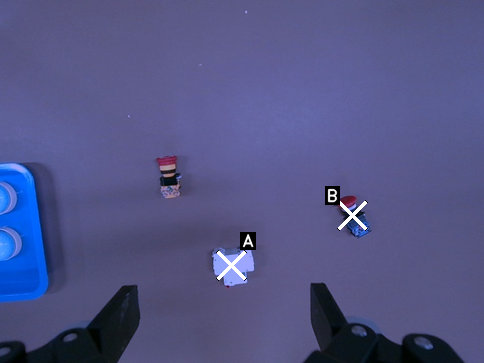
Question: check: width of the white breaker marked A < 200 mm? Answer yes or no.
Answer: yes

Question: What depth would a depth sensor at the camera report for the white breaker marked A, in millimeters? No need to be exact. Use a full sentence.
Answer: From where the picture was taken, the white breaker marked A is about 562 mm away.

